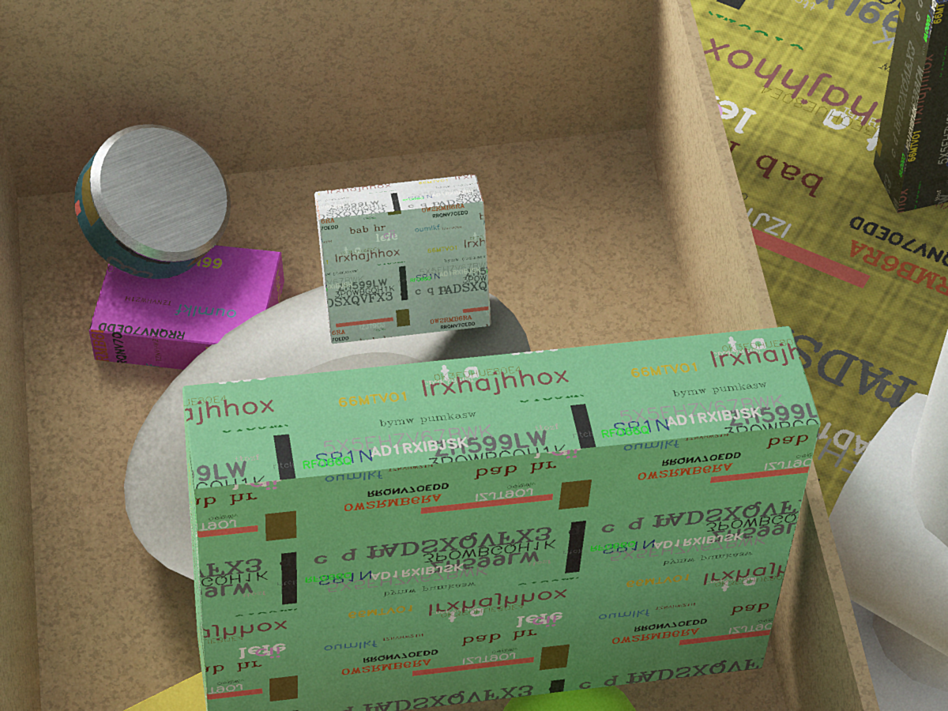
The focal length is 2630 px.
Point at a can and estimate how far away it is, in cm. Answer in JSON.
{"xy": [152, 201], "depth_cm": 148.3}
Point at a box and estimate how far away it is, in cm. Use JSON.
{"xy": [182, 307], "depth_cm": 150.2}
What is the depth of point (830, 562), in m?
1.230
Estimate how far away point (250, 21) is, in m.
1.501
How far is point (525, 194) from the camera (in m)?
1.589
